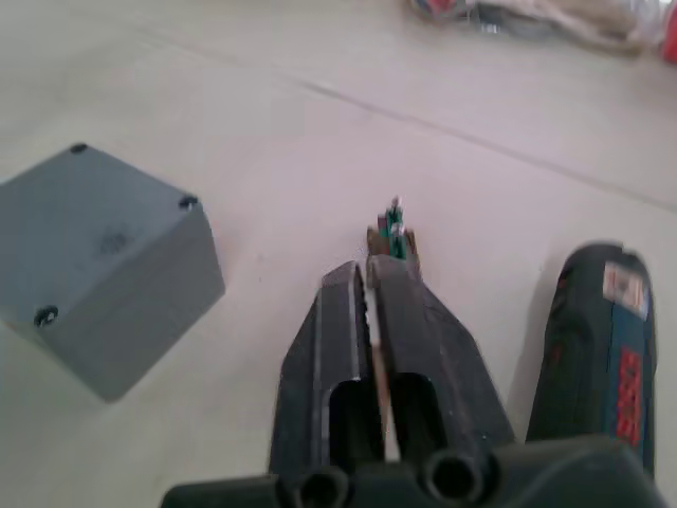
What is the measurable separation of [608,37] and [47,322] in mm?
524

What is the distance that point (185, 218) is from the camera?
0.146 meters

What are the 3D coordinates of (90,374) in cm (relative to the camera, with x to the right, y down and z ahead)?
(-8.2, 4.1, 13.5)

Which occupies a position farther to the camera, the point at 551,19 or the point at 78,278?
the point at 551,19

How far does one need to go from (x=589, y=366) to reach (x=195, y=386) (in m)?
0.146

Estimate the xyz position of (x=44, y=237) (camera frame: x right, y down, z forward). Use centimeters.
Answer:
(-9.3, -0.4, 12.9)

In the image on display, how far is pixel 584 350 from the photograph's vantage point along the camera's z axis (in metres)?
0.151

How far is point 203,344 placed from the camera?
0.171 m

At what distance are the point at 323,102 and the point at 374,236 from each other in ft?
0.465

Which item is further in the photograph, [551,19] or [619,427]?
[551,19]

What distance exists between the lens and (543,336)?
19.0 centimetres

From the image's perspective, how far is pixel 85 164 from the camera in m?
0.153

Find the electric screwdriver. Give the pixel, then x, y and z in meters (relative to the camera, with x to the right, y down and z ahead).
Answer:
[597, 349], at (0.095, 0.036, 0.150)

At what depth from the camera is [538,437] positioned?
13.7 cm

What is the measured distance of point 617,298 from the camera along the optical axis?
166 mm

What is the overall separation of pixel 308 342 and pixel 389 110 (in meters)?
0.266

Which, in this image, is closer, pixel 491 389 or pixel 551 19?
pixel 491 389

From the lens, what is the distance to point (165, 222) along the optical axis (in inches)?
5.57
